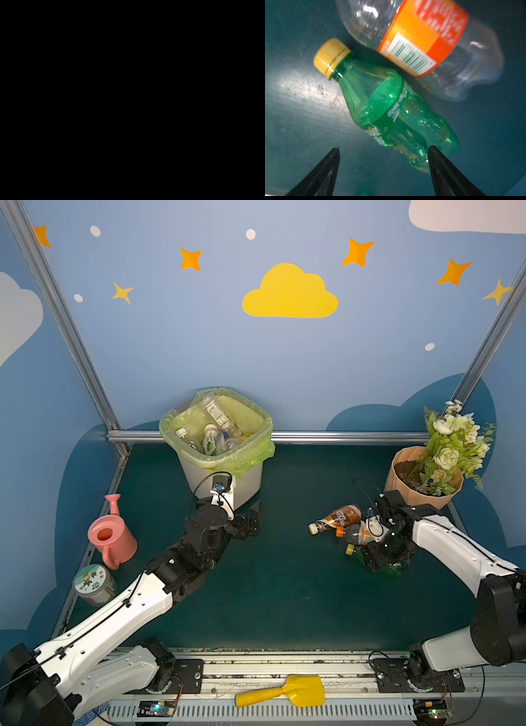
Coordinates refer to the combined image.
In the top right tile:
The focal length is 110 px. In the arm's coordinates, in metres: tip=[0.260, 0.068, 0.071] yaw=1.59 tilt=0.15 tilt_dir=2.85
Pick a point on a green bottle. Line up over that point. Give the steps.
Green bottle: pixel (391, 110)
Spot straight below the gripper: (378, 146)
Error right in the picture ≈ 0.011 m
Error up in the picture ≈ 0.038 m
Picture right, in the arm's axes = (cos(yaw), sin(yaw)) = (cos(1.59), sin(1.59)) = (-0.019, 1.000)
Picture up, in the arm's axes = (-sin(yaw), cos(yaw)) = (-1.000, -0.019)
Move = error right × picture right + error up × picture up = 0.011 × (-0.019, 1.000) + 0.038 × (-1.000, -0.019) = (-0.038, 0.010) m
New position = tip + move = (0.260, 0.068) + (-0.038, 0.010) = (0.222, 0.078) m
Distance to move = √((-0.038)² + 0.010²) = 0.039 m
Lined up before moving (within 0.02 m)? 0.039 ≥ 0.02, so no
